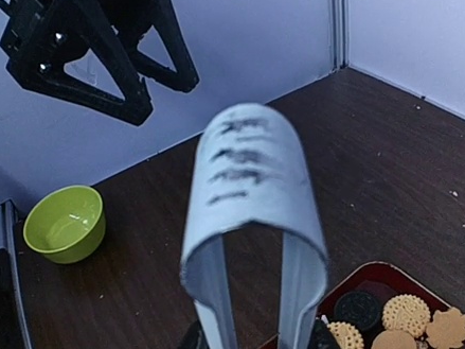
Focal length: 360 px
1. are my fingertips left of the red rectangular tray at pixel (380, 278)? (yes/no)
yes
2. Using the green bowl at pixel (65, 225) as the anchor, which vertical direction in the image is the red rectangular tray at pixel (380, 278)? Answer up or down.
down
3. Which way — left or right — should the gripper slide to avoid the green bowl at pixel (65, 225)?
right
